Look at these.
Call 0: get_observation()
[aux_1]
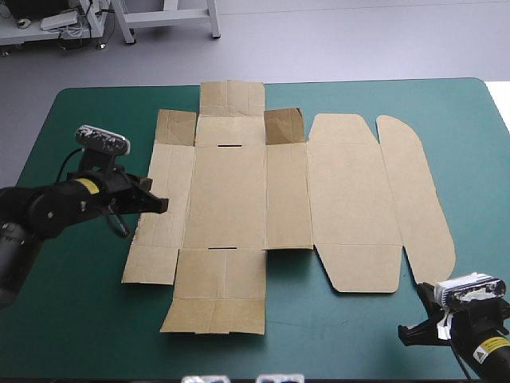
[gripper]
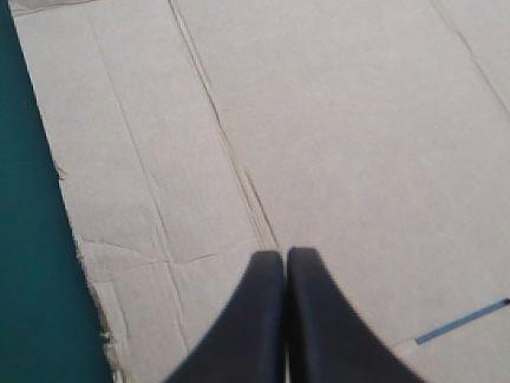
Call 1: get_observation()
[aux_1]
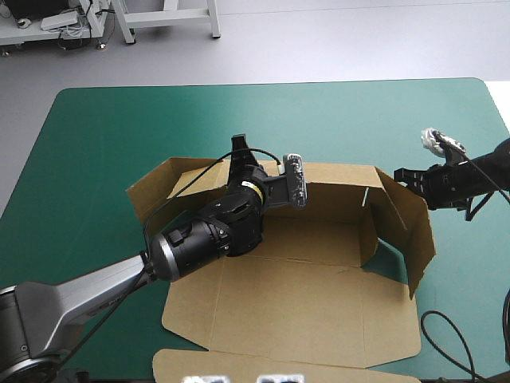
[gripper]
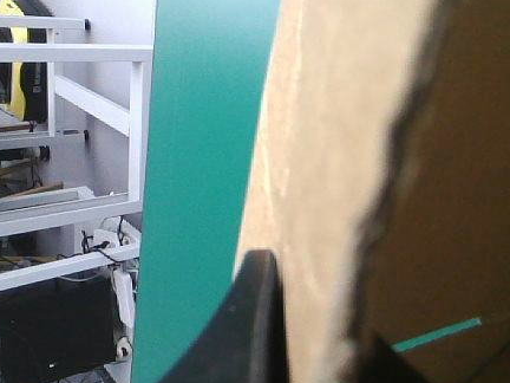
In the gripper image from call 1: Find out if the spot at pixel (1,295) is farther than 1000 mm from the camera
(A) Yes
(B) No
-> A
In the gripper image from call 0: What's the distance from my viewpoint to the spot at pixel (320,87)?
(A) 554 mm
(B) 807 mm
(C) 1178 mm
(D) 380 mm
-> D
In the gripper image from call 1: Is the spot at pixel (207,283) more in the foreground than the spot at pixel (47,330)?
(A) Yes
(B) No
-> A
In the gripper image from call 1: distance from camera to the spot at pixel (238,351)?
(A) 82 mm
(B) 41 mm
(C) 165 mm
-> A
